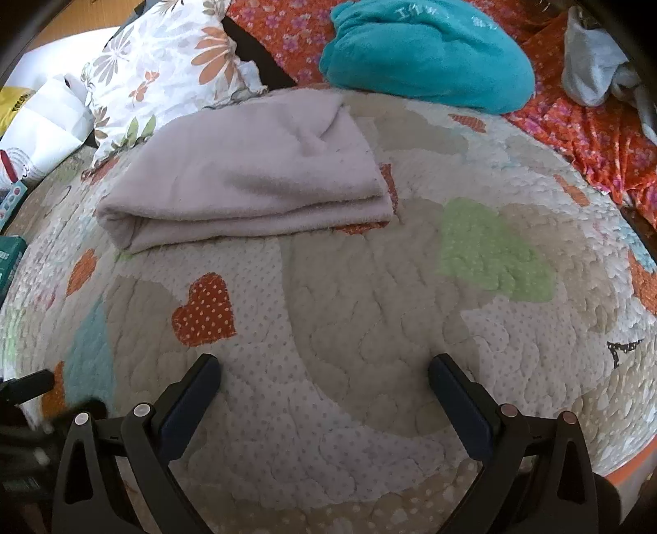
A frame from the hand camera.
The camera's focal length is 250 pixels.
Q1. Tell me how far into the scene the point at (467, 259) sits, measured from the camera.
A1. Approximately 13.1 cm

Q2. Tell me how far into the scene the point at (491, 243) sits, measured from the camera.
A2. Approximately 13.7 cm

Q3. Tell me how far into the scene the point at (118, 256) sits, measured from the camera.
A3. Approximately 16.6 cm

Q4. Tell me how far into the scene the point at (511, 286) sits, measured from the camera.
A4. Approximately 11.7 cm

